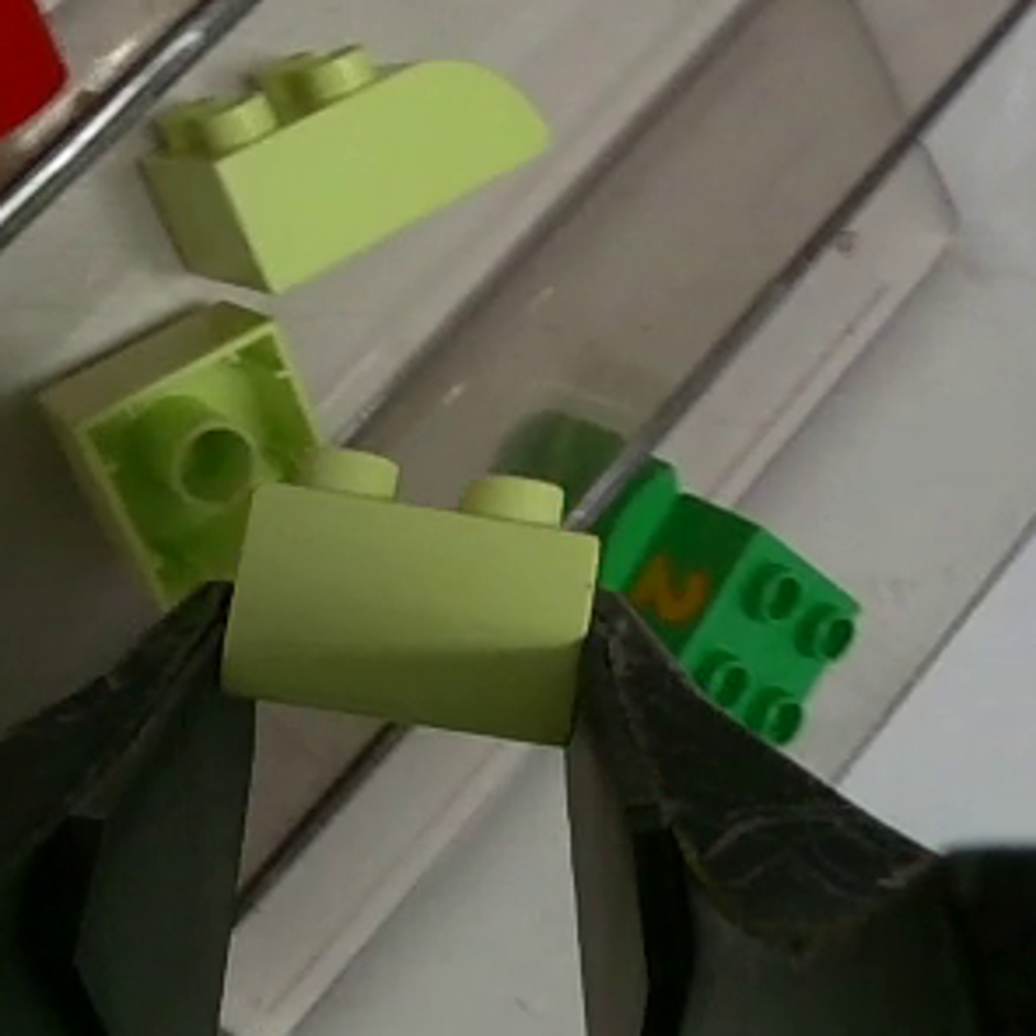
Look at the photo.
Which image direction, right or left, takes a centred tool away from the lime-green brick at 187,418?
Right.
If a cloth were dragged sideways across the view toward the left, which would be the final one it met, the lime-green brick at 187,418 or the pale yellow-green lego at 383,607?
The lime-green brick.
With y growing downward, would a filter keeping objects whose y is smaller than the y of the lime-green brick at 187,418 keep the pale yellow-green lego at 383,607?
No.
